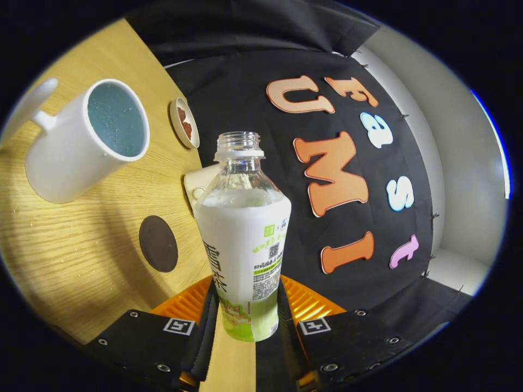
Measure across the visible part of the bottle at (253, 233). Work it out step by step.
Physical span ≈ 4.8 cm
Endpoints: (205, 247), (287, 224)
Apparent span = √((287 − 205)² + (247 − 224)²) = 85 px
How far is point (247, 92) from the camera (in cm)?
56.5
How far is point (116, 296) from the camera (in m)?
0.128
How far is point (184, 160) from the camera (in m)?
0.452
